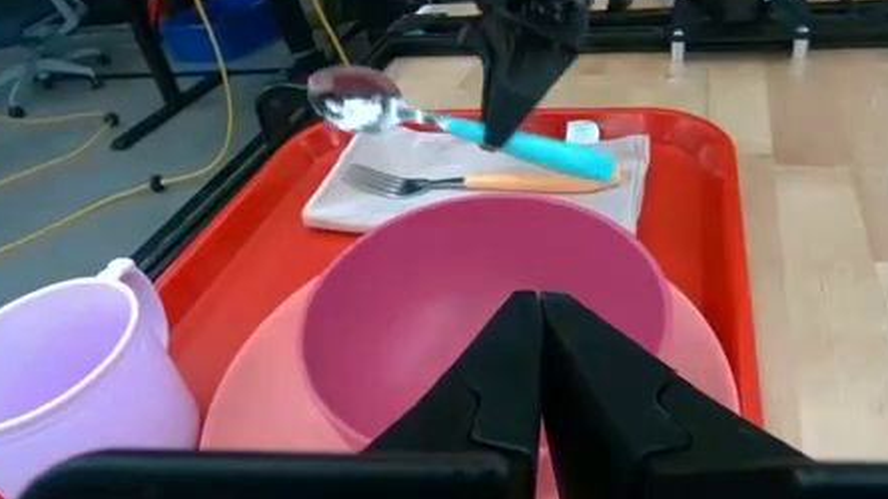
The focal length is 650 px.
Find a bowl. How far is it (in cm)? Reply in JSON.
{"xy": [414, 290], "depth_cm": 31.7}
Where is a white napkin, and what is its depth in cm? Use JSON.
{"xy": [404, 152], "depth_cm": 51.9}
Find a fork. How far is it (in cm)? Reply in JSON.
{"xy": [368, 180], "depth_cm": 48.7}
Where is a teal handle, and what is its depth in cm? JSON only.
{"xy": [563, 156], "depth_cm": 41.7}
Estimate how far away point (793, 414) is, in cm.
29.4
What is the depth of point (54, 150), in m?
2.935
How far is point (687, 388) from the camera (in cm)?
7.0
